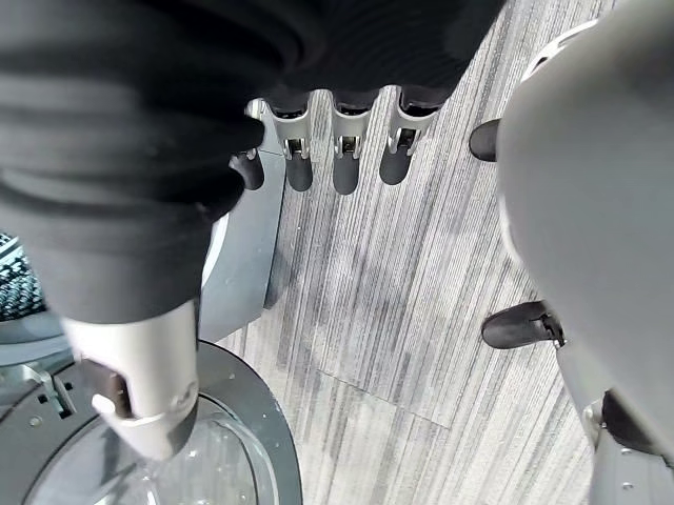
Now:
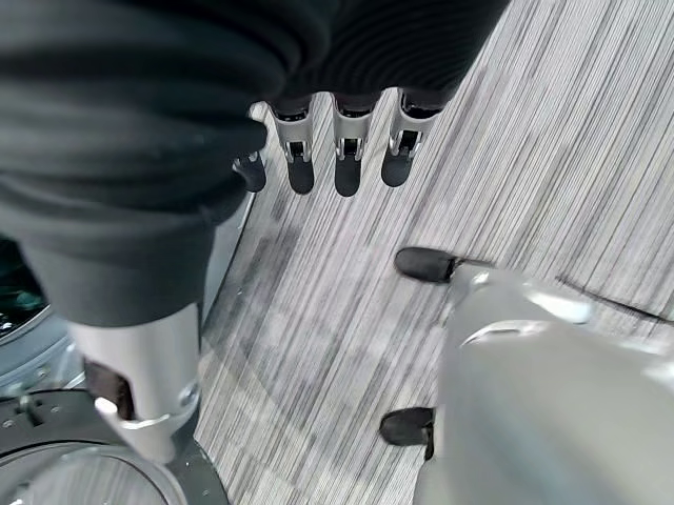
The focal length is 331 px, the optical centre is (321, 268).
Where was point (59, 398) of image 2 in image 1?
hidden
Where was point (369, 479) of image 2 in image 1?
[477, 387]
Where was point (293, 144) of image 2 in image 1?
on the gripper
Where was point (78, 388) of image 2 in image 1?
hidden
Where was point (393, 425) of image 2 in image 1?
[497, 327]
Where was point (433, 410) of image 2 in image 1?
[543, 303]
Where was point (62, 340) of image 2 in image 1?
hidden
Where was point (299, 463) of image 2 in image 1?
[397, 383]
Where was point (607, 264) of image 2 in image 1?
out of view
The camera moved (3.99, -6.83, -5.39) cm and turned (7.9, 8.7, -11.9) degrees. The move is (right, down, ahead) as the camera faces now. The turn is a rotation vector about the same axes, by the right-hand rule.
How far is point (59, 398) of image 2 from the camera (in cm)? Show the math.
In image 1: hidden, so can't triangulate
Estimated depth ≈ 44.6 cm
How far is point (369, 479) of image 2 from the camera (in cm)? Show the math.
In image 1: (477, 387)
Lens distortion: small
With the camera's turn undone = (477, 387) rotated by (-7.9, -8.7, 11.9) degrees = (395, 459)
Shift in x = 395 - 369 = 26 px
Pixels from centre = 395 - 321 = 74 px
Depth = (focal length × move right - pixels from centre × move ahead) / shift = (331 × 3.99 - 74 × (-5.39)) / 26 = (1320.69 - (-398.86)) / 26 = 1719.55 / 26 = 66.1 cm
